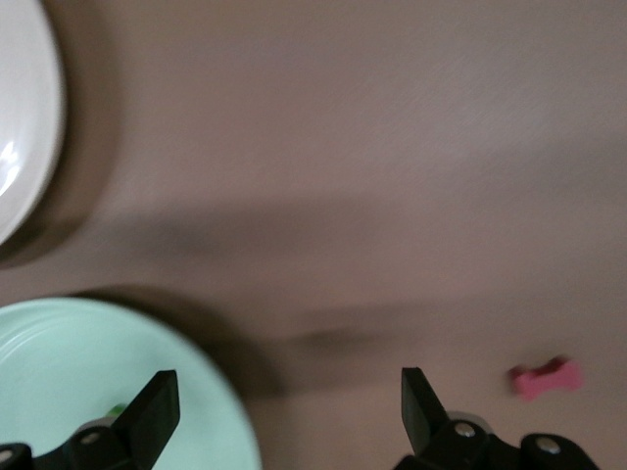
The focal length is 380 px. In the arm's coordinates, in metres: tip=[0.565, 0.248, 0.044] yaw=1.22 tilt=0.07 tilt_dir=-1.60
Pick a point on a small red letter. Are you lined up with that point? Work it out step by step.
Small red letter: at (547, 378)
Going straight down, the gripper lands at: (301, 330)
Offset right in the image ≈ 0.135 m
Offset up in the image ≈ -0.024 m
Image right, in the arm's axes = (cos(yaw), sin(yaw)) = (cos(1.22), sin(1.22)) = (0.344, 0.939)
Image up, in the arm's axes = (-sin(yaw), cos(yaw)) = (-0.939, 0.344)
Move = offset right × image right + offset up × image up = 0.135 × (0.344, 0.939) + (-0.024) × (-0.939, 0.344) = (0.069, 0.119) m
Goal = tip + move = (0.565, 0.248) + (0.069, 0.119) = (0.634, 0.367) m
Distance to move = √(0.069² + 0.119²) = 0.138 m
Lined up (within 0.02 m)? 0.138 ≥ 0.02, so no
